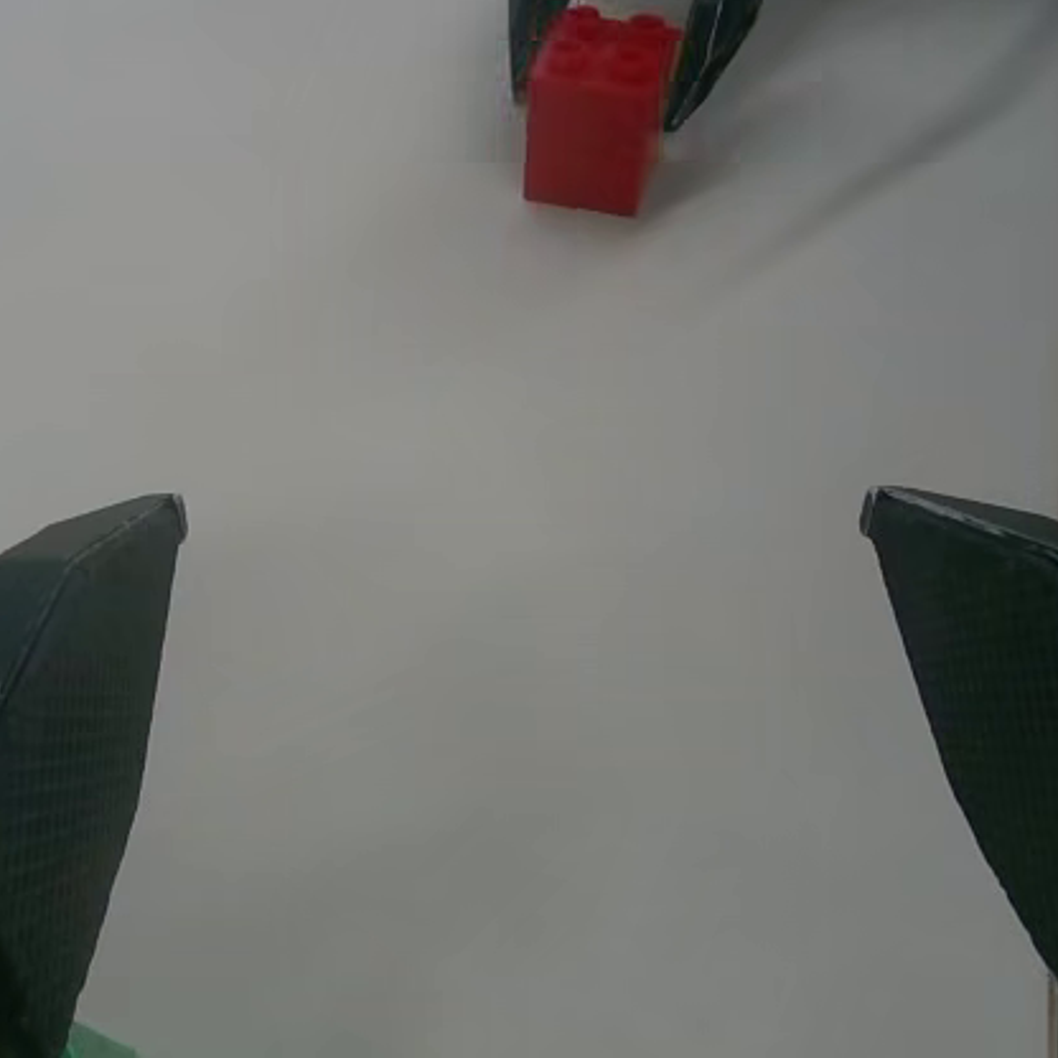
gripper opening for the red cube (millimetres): 33
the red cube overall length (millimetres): 48
